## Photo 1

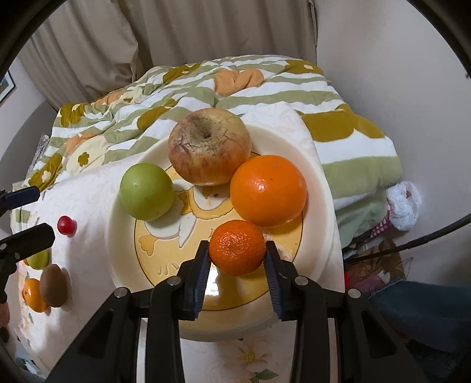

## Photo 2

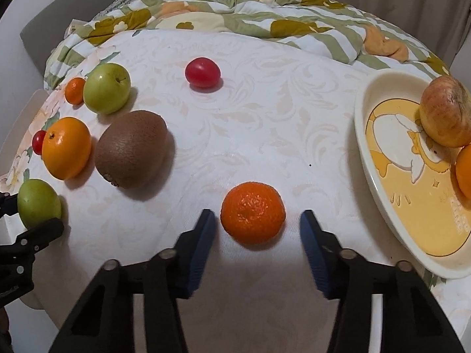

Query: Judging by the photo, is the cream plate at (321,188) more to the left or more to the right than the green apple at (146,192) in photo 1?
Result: right
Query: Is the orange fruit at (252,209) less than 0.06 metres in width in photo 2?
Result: yes
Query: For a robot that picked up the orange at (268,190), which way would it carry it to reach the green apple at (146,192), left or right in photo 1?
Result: left
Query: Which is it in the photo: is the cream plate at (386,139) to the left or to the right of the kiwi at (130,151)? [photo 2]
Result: right
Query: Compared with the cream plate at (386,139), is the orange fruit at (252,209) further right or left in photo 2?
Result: left
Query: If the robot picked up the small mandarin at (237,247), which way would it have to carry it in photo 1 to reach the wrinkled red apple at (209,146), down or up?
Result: up
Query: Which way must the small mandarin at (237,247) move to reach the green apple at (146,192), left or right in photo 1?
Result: left
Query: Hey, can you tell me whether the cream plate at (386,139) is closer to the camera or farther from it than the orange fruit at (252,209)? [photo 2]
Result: farther
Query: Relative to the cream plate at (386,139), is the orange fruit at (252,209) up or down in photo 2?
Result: down
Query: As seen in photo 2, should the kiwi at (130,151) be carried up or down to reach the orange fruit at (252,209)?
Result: down
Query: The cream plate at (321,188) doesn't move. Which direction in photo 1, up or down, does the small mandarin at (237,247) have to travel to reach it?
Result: up
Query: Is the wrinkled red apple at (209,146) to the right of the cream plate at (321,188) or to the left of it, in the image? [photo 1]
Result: left
